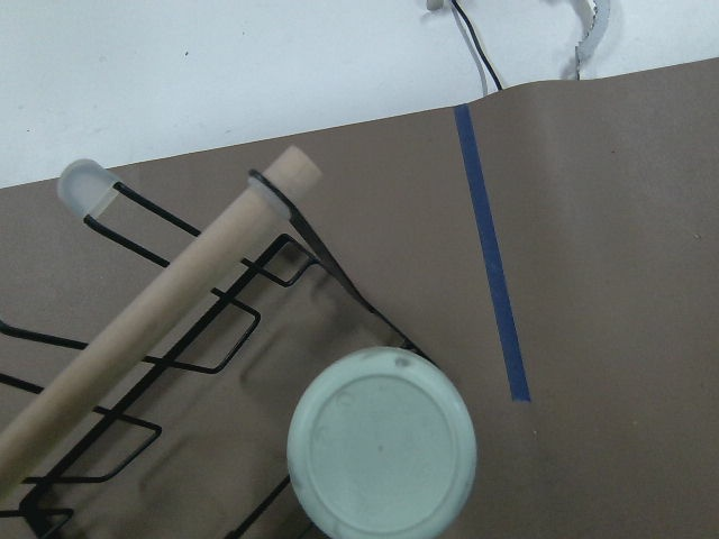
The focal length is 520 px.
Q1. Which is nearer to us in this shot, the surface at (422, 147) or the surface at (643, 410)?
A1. the surface at (643, 410)

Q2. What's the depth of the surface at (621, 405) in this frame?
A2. 293 millimetres

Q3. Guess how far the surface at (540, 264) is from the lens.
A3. 319 millimetres

